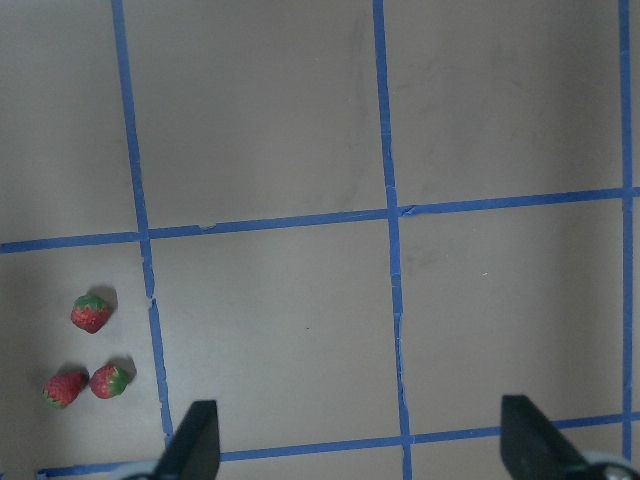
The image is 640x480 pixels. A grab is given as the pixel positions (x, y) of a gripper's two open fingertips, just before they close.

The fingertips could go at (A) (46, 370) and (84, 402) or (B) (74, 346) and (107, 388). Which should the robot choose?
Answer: A

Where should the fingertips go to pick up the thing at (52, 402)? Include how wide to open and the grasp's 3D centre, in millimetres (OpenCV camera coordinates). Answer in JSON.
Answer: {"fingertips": [[49, 365], [85, 404]], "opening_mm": 53, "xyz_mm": [-251, 142, 458]}

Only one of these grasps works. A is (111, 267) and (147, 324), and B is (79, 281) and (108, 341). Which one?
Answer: B

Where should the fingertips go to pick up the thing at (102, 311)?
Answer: [[79, 285], [111, 335]]

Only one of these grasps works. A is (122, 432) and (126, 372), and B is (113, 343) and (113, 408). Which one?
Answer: B

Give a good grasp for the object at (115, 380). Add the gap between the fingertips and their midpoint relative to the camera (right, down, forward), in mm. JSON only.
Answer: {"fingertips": [[94, 358], [134, 396]], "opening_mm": 54, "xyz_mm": [-205, 134, 459]}

